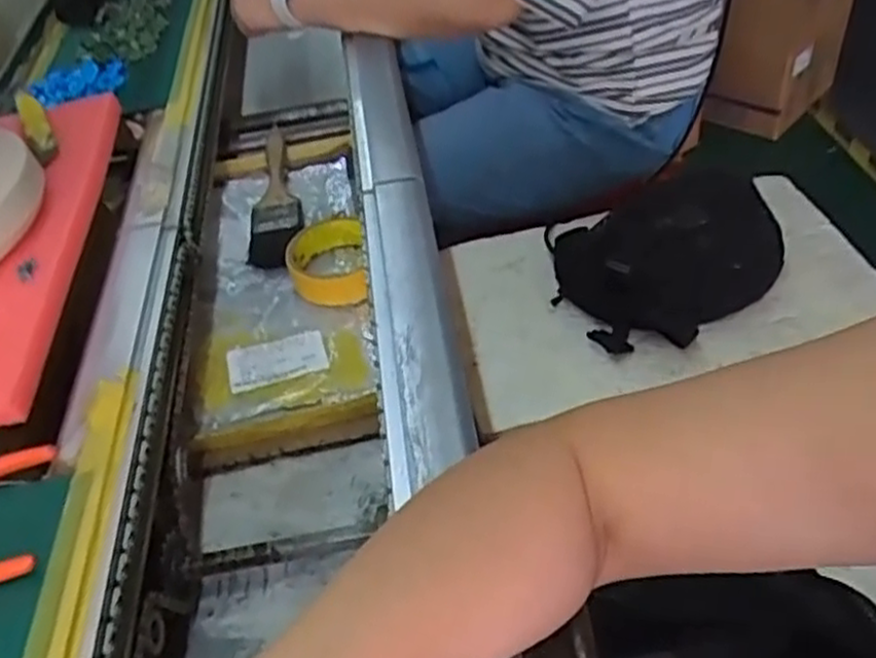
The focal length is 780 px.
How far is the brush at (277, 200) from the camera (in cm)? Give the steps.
Edges: (278, 128), (250, 264)
Physical span parallel to the image plane ≈ 13.7 cm
Span in pixels = √((278 − 250)² + (264 − 128)²) = 139 px
Depth = focal length × physical span ÷ span in pixels = 780 × 13.7 ÷ 139 = 76.9 cm
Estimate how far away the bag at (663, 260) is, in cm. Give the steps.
Edges: (552, 304), (769, 209)
Physical span parallel to the image plane ≈ 24.2 cm
Span in pixels = √((769 − 552)² + (304 − 209)²) = 237 px
Depth = focal length × physical span ÷ span in pixels = 780 × 24.2 ÷ 237 = 79.6 cm
